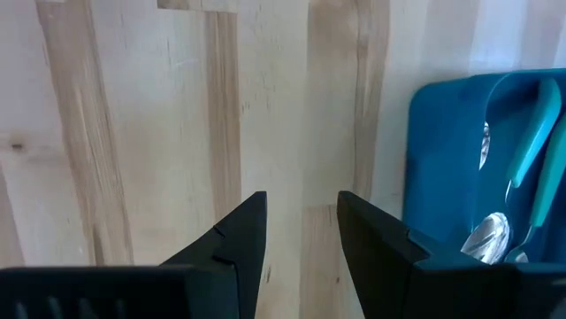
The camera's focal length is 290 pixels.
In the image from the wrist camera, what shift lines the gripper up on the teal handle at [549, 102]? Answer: Adjust 194 mm right and 19 mm up.
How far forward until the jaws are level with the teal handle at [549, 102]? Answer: Approx. 125 mm.
